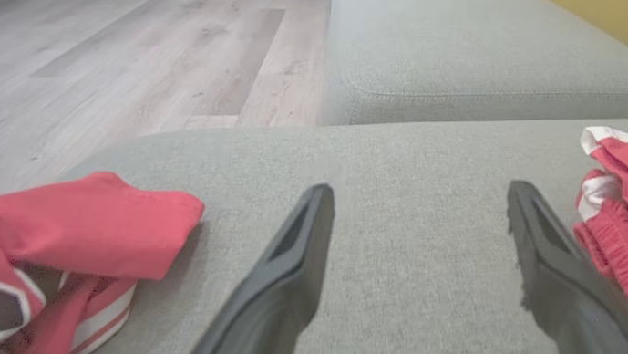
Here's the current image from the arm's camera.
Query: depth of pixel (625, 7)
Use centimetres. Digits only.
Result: 77.6
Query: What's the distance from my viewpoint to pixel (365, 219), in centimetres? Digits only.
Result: 31.2
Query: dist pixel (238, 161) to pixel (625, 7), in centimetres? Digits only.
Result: 84.9
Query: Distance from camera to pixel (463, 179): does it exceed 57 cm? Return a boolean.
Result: false
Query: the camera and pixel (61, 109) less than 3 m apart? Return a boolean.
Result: true
